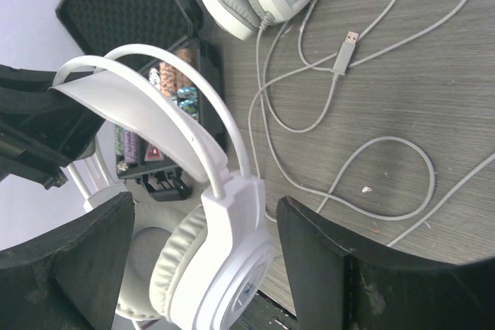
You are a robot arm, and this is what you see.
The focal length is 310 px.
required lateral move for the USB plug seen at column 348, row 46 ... right
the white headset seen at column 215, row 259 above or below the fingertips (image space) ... below
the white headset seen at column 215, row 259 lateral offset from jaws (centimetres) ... right: 0.6
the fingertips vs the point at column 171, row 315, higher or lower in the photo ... higher
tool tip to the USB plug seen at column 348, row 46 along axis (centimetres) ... 24.4
